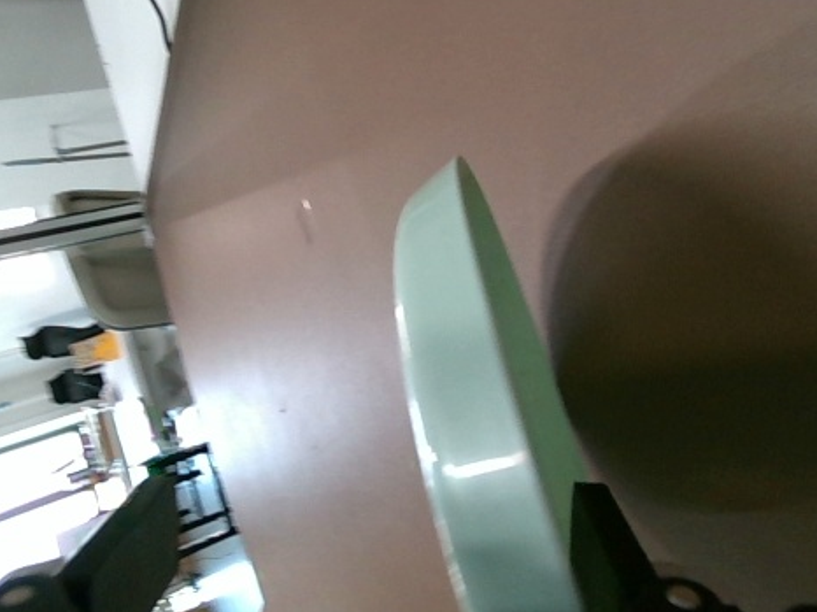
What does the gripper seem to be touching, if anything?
A pale green dish

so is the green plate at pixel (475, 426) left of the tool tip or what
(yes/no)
No

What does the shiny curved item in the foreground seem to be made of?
It looks like glossy plastic or glazed ceramic.

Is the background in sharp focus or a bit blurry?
A bit blurry

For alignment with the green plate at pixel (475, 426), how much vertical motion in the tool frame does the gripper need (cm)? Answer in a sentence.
Jog 2.0 centimeters up.

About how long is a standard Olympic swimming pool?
50 metres

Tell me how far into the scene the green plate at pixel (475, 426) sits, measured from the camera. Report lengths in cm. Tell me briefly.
Looks like 15.5 centimeters.

